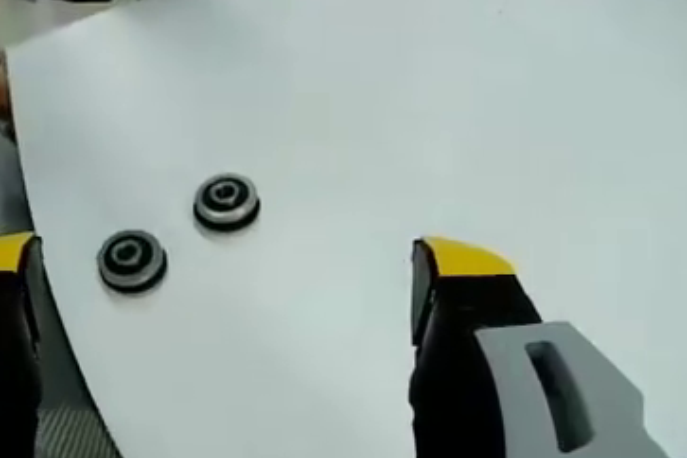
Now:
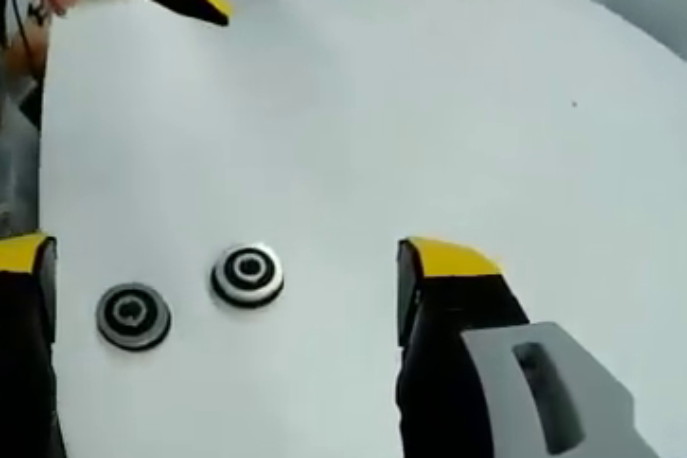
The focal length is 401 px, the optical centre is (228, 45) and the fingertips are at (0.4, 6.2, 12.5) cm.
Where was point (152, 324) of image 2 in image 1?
[148, 261]
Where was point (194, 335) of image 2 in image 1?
[187, 267]
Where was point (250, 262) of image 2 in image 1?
[225, 188]
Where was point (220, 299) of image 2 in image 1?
[204, 227]
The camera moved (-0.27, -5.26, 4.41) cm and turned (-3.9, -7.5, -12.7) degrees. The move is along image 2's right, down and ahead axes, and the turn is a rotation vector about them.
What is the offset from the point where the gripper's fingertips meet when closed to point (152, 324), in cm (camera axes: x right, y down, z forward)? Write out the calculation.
Same point in image 1: (148, 261)
Lens distortion: too large to triangulate
Depth ~ 18.0 cm
Right of the camera ~ -4.2 cm
Down from the camera ~ 15.4 cm
From the fingertips = (right, down, depth) - fingertips = (-4.2, 15.4, 18.0) - (0.4, 6.2, 12.5) = (-4.6, 9.2, 5.5) cm
Between the fingers? no
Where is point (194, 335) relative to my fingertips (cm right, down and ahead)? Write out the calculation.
Same point in image 1: (187, 267)
Lens distortion: too large to triangulate
Depth ~ 18.9 cm
Right of the camera ~ -2.0 cm
Down from the camera ~ 16.9 cm
From the fingertips = (right, down, depth) - fingertips = (-2.0, 16.9, 18.9) - (0.4, 6.2, 12.5) = (-2.4, 10.7, 6.4) cm
Between the fingers? no
